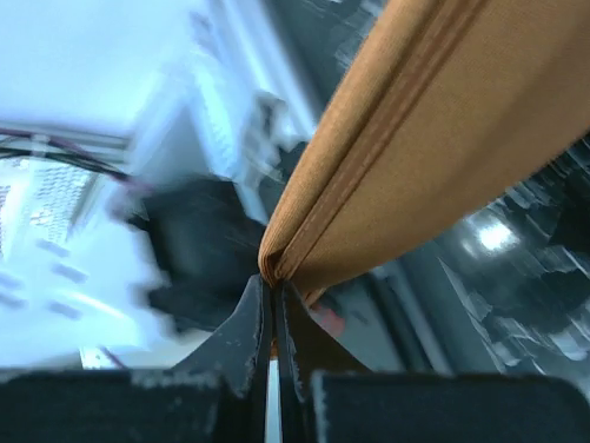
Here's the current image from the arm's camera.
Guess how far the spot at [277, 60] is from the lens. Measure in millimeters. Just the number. 383
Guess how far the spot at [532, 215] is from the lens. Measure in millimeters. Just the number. 240
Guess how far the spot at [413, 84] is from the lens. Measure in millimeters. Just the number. 109
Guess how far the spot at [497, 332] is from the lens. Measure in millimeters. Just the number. 252
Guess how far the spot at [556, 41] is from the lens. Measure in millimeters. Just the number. 113
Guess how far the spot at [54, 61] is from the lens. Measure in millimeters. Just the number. 479
